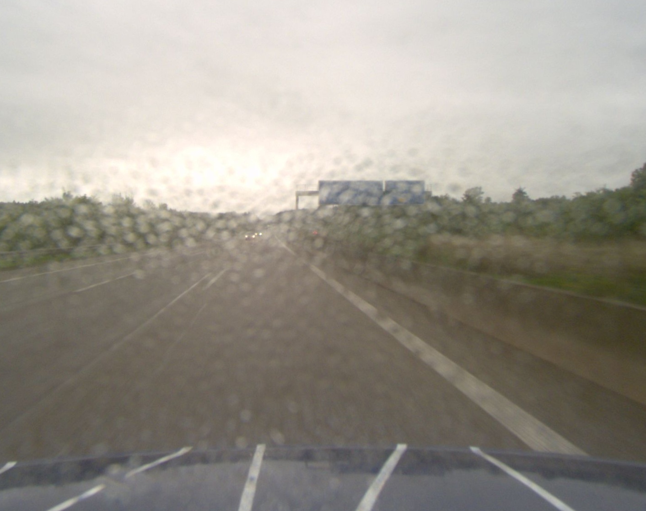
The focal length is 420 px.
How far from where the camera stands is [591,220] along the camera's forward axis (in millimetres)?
45183

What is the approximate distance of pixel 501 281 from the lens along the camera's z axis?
7.11 meters

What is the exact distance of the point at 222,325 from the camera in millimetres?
7386

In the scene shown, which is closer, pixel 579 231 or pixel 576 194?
pixel 579 231

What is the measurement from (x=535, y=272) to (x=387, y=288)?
521 cm

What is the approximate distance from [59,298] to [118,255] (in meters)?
20.8

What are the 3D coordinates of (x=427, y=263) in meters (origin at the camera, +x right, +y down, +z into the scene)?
(2.39, 0.15, 10.43)

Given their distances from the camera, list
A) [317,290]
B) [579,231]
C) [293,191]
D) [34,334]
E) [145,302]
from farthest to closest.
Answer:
[293,191] → [579,231] → [317,290] → [145,302] → [34,334]

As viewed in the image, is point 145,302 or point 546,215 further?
point 546,215

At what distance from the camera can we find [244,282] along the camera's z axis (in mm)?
13220

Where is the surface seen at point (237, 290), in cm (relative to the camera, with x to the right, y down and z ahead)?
(-253, 99, 1180)

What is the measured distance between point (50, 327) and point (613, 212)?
164 feet

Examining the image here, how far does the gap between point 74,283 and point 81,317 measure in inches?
256

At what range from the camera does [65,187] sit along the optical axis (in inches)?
1451

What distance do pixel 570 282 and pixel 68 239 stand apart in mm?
35948

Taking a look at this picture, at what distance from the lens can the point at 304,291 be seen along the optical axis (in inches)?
450

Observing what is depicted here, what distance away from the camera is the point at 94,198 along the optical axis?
38.7 metres

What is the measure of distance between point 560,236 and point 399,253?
3755cm

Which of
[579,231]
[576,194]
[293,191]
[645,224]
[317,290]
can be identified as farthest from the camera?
[293,191]

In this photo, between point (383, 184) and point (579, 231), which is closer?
point (579, 231)

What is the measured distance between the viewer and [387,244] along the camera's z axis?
13.5 m

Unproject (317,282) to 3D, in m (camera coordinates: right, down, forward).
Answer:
(-0.28, 0.83, 13.51)

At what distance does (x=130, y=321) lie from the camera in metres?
7.61
